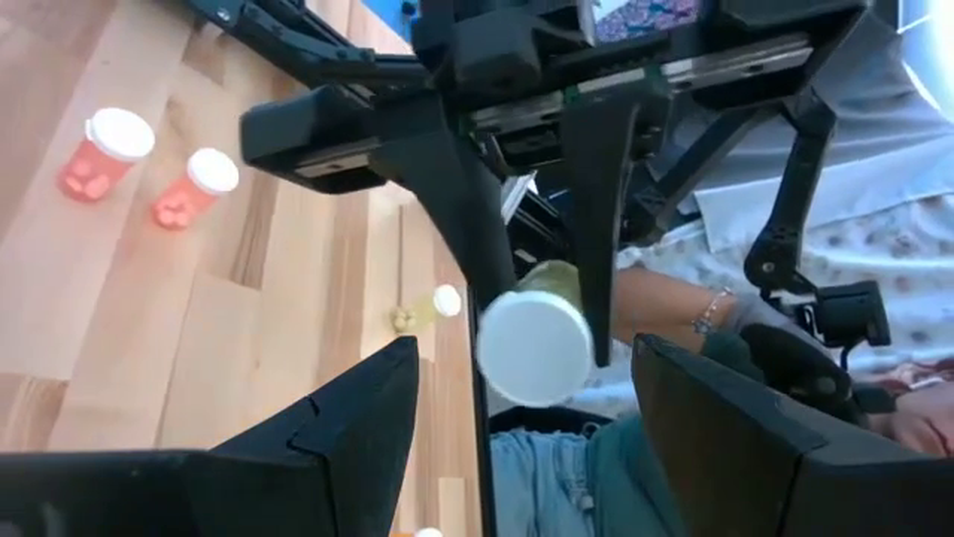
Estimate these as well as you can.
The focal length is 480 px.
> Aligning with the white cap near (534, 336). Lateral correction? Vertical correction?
right: 2 mm and up: 4 mm
